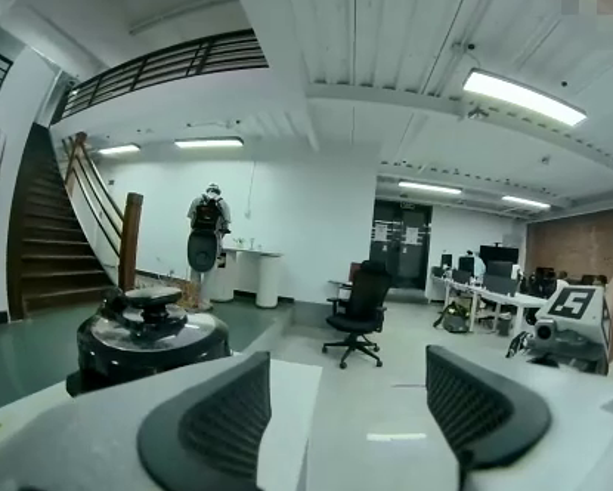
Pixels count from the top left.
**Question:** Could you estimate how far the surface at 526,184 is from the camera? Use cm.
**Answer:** Looks like 309.7 centimeters.

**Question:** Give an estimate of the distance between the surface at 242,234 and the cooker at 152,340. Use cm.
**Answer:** approx 340.2 centimeters

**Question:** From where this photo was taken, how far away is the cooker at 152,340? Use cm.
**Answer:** Close to 26.8 centimeters.

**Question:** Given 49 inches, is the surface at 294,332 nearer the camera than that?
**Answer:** No.

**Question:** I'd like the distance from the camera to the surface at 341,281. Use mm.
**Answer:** About 3277 millimeters.

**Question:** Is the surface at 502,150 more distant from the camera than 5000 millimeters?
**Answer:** No.

